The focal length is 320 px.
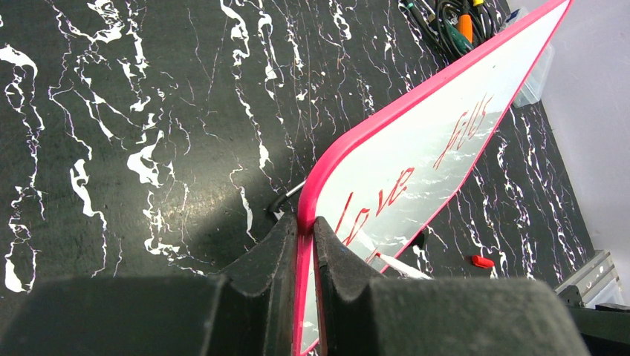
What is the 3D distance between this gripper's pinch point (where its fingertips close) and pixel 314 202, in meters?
0.024

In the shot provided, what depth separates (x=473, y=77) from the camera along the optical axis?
0.200 metres

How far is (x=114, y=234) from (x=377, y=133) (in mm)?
260

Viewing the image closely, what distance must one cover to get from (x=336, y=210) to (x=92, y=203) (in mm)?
241

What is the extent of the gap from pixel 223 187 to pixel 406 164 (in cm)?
20.7

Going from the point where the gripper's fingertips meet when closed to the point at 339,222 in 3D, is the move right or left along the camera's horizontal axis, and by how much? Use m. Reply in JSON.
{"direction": "right", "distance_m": 0.019}

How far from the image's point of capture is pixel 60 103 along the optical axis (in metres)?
0.286

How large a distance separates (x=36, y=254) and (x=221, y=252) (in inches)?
5.88

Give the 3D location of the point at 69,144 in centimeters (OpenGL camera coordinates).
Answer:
(-21.4, 3.3, -28.3)

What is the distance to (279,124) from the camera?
39.0cm

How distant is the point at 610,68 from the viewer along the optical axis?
2.166 feet

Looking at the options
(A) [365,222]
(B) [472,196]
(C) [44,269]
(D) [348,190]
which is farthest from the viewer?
(B) [472,196]

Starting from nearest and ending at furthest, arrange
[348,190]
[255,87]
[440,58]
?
[348,190] → [255,87] → [440,58]

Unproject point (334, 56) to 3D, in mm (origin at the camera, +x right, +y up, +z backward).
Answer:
(36, 178, -457)

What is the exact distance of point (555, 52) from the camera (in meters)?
0.729

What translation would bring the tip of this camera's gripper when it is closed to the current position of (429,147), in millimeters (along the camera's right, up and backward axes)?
(85, 41, -69)

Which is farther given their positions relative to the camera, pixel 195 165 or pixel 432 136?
pixel 195 165

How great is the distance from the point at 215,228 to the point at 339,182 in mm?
222

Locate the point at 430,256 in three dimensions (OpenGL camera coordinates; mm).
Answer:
(177, -109, -466)

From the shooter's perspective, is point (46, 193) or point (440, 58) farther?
point (440, 58)

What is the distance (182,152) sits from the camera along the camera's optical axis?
1.077ft

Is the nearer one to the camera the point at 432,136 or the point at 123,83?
the point at 432,136

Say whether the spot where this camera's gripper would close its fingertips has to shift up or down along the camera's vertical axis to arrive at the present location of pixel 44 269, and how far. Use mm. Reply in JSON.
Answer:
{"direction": "down", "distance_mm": 54}

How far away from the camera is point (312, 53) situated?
0.438 metres

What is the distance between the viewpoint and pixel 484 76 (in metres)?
0.216

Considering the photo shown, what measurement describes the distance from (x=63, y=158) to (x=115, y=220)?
70 millimetres

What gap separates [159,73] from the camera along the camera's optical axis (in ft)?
1.094
